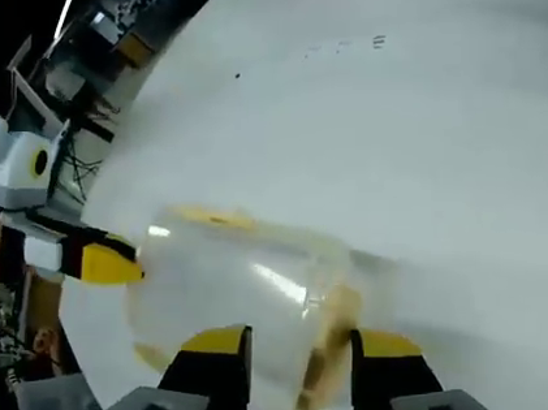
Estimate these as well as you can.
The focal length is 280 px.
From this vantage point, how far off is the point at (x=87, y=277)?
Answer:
Its depth is about 6.3 inches.
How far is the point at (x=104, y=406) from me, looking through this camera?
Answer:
About 11.6 inches.
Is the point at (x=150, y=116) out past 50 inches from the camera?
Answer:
no
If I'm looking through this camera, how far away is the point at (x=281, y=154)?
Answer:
It's roughly 10.3 inches from the lens.
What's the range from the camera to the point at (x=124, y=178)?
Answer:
Close to 19.1 inches.
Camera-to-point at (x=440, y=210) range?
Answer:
The camera is 6.4 inches from the point at (x=440, y=210).
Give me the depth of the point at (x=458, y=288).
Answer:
Roughly 5.4 inches from the viewpoint.
